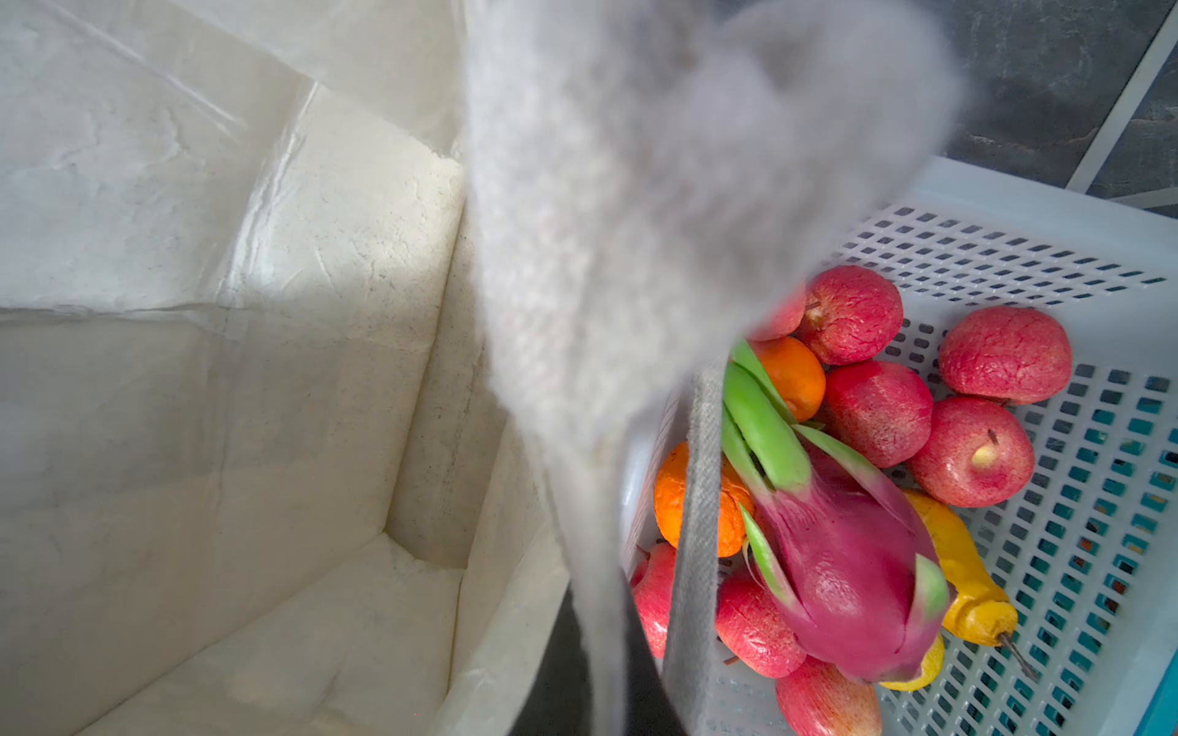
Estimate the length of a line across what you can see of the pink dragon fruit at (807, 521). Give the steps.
Physical size: about 7.2 cm
Endpoints: (753, 553), (886, 477)
Size in pixels = sqrt((886 - 753)^2 + (553 - 477)^2) = 153 px
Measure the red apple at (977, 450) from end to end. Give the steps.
Physical size: about 5.9 cm
Endpoints: (952, 505), (999, 406)
Size in pixels = sqrt((999 - 952)^2 + (505 - 406)^2) = 110 px
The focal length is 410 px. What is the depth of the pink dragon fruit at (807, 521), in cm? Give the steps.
Distance = focal length * physical size / size in pixels = 410 * 7.2 / 153 = 19.3 cm
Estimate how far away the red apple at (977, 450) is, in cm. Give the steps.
Distance = focal length * physical size / size in pixels = 410 * 5.9 / 110 = 22.0 cm
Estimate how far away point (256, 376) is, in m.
0.229
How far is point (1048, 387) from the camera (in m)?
0.224
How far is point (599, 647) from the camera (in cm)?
6.7
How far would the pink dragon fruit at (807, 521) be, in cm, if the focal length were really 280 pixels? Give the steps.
Distance = focal length * physical size / size in pixels = 280 * 7.2 / 153 = 13.2 cm
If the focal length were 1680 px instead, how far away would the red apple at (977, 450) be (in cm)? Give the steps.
Distance = focal length * physical size / size in pixels = 1680 * 5.9 / 110 = 90.1 cm
